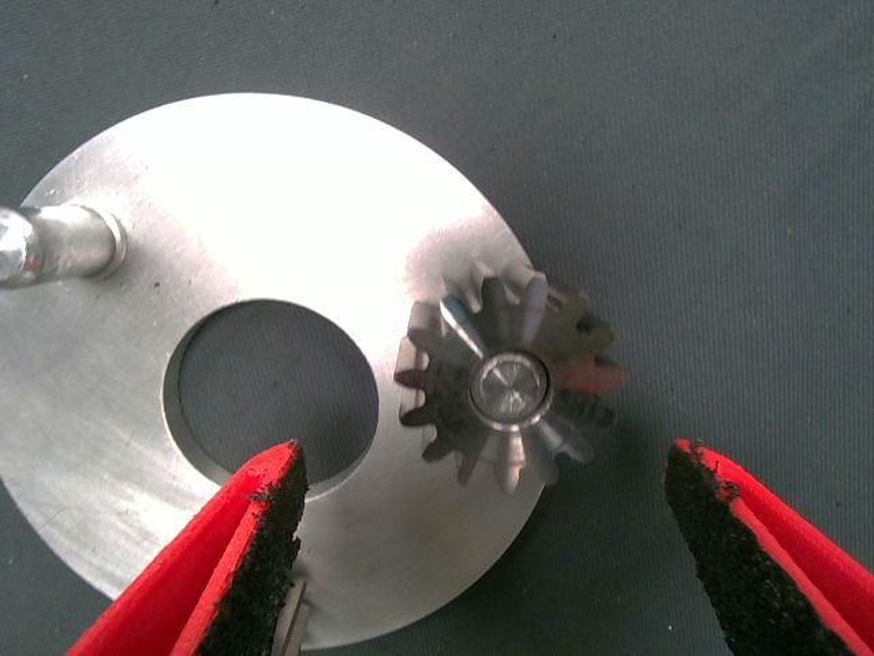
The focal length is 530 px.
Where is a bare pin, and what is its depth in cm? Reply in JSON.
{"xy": [55, 245], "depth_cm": 9.6}
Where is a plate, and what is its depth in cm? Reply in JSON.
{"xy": [273, 190], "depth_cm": 11.2}
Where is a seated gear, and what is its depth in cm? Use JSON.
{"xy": [508, 386], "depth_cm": 9.4}
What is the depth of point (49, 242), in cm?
9.4
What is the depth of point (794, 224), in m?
0.125
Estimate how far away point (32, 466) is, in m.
0.125
